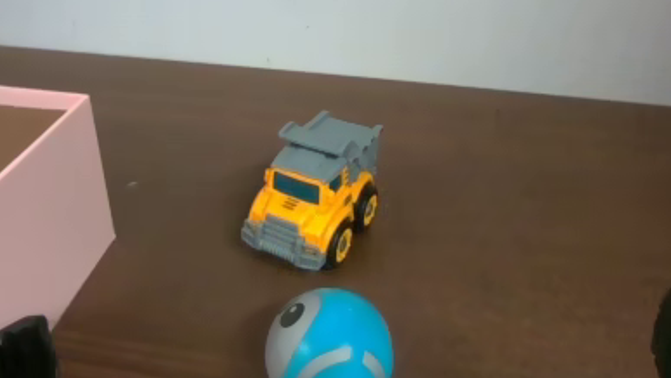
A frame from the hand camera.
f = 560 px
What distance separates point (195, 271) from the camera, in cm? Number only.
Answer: 35.3
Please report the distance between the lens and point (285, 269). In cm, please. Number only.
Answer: 35.9
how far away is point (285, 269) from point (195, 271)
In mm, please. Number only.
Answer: 56
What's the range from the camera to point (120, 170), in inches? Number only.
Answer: 17.2
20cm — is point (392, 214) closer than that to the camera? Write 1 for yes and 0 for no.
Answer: 0
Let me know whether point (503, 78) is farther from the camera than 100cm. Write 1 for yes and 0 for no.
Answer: 0
